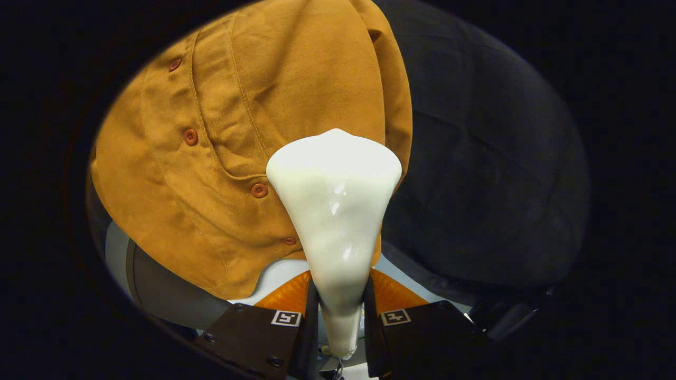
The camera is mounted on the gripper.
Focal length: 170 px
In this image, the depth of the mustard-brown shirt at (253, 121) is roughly 0.121 metres.
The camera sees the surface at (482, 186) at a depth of 0.376 metres.
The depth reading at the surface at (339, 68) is 0.118 metres.
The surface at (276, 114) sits 0.129 metres from the camera.
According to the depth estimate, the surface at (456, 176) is 0.449 metres from the camera.
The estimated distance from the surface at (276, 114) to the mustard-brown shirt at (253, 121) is 0.022 metres.
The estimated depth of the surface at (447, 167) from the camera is 0.468 metres.
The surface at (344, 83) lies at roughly 0.131 metres from the camera.
